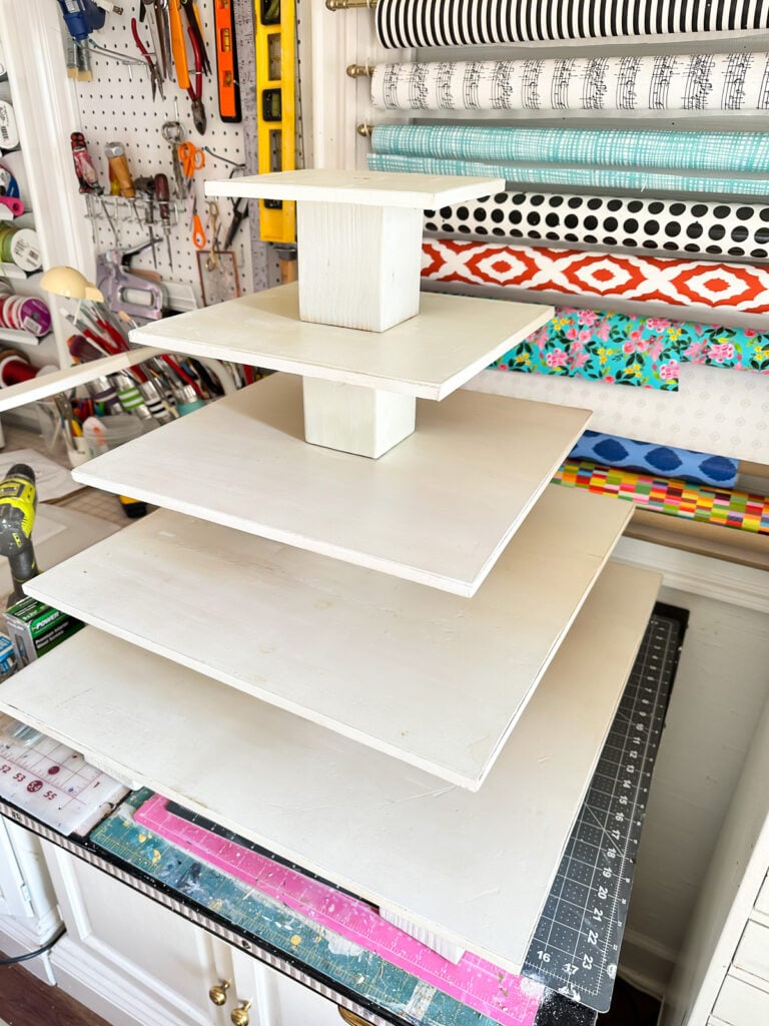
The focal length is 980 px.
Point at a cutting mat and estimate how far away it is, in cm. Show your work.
Position in the image: (609, 834)
Edges: (563, 993), (668, 605)
Size in pixels = sqrt((668 - 563)^2 + (993 - 605)^2) = 402 px
Actual size: about 44.8 cm
Depth = focal length * actual size / size in pixels = 980 * 44.8 / 402 = 109.2 cm
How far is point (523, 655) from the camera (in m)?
0.995
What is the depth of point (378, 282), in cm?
96.9
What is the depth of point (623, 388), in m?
1.286
